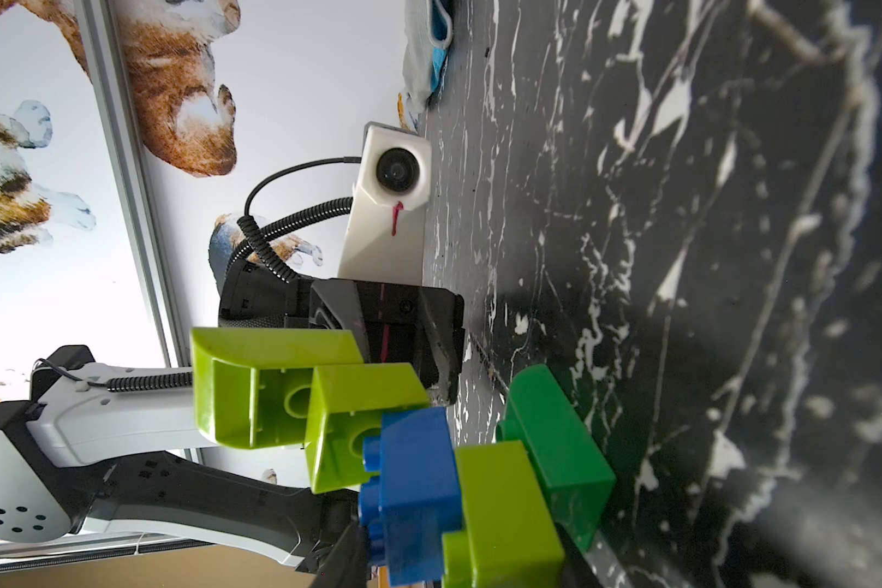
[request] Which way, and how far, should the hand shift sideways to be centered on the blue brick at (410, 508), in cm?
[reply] Left by 1.1cm
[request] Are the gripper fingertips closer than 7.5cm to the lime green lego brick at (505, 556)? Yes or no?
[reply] Yes
